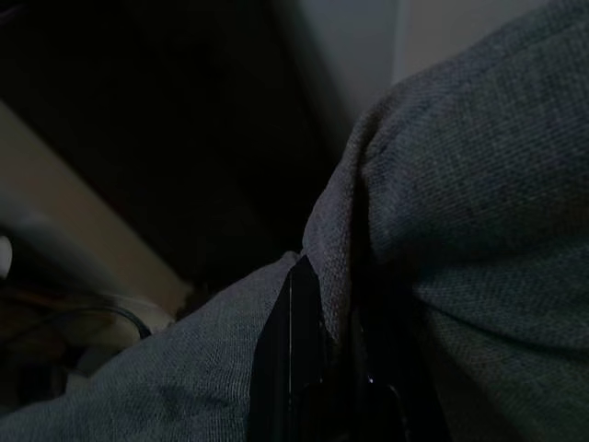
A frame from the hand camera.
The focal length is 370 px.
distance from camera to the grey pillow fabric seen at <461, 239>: 3 inches.
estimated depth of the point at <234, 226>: 33 inches.
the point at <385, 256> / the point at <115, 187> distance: 34 inches.
